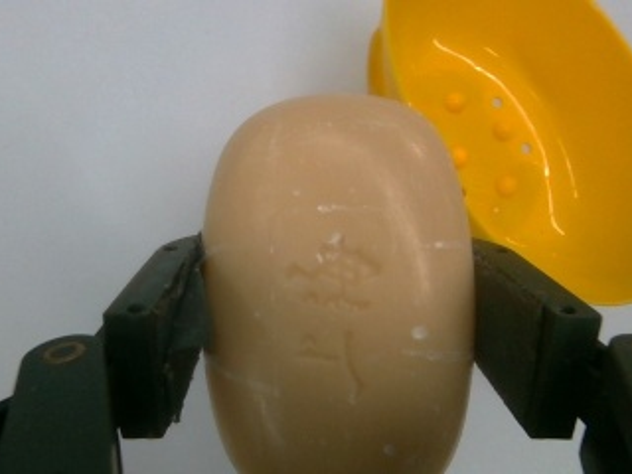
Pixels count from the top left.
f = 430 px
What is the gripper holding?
The gripper is holding a tan, rounded bar of soap between its dark fingers.

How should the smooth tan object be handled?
Grip it firmly but gently by its sides, as its smooth, rounded surface could slip.

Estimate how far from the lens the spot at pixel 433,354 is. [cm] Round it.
approximately 8 cm

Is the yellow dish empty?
Yes, the visible part of the yellow dish is empty.

